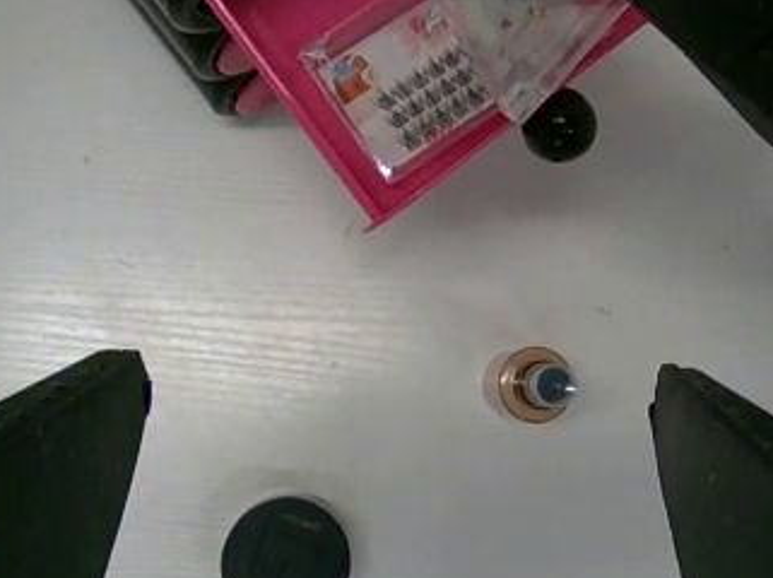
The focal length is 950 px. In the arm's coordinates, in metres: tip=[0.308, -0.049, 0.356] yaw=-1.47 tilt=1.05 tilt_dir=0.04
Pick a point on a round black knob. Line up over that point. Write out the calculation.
Round black knob: pixel (562, 131)
Going straight down, the gripper lands at: (349, 414)
Offset right in the picture: about 0.078 m
Offset up in the picture: about 0.109 m
Picture right, in the arm's axes = (cos(yaw), sin(yaw)) = (cos(-1.47), sin(-1.47)) = (0.101, -0.995)
Picture up, in the arm's axes = (-sin(yaw), cos(yaw)) = (0.995, 0.101)
Move = offset right * picture right + offset up * picture up = 0.078 * (0.101, -0.995) + 0.109 * (0.995, 0.101) = (0.116, -0.067) m
Goal = tip + move = (0.308, -0.049) + (0.116, -0.067) = (0.424, -0.116) m
Distance to move = sqrt(0.116^2 + (-0.067)^2) = 0.134 m
Already lined up (within 0.02 m)? 0.134 >= 0.02, so no
